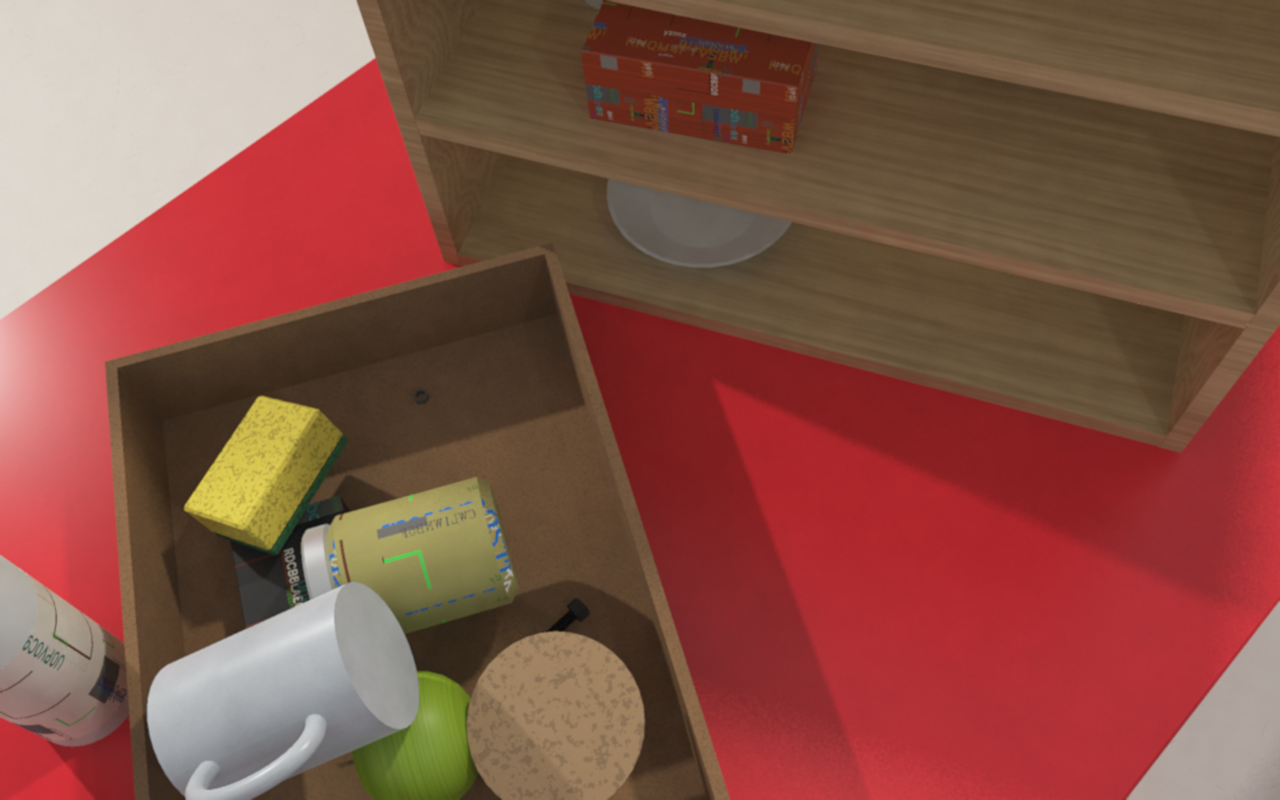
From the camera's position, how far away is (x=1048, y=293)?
2.671 feet

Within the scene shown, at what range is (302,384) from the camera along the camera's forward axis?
824 mm

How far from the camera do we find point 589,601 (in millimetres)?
733

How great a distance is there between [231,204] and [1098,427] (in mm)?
660

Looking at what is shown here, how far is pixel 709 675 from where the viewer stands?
709 mm

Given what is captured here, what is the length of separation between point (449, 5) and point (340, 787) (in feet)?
1.586

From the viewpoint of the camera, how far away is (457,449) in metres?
0.791

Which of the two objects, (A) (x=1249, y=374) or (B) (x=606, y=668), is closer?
(B) (x=606, y=668)

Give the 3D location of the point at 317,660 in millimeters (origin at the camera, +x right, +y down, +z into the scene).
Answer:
(-157, 127, 568)

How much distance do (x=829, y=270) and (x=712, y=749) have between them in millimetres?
366

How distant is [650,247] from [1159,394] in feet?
1.168

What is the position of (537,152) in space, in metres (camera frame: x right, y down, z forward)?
(-0.063, -0.153, 0.723)

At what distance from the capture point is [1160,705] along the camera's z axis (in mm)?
686

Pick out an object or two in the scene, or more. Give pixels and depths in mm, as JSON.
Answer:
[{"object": "sponge", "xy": [267, 474], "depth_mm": 703}, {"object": "jar", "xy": [419, 554], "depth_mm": 649}]

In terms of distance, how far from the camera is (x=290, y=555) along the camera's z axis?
73.1 centimetres

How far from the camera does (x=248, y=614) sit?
0.713 m

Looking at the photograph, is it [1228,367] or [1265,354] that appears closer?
[1228,367]

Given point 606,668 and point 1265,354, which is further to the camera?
point 1265,354
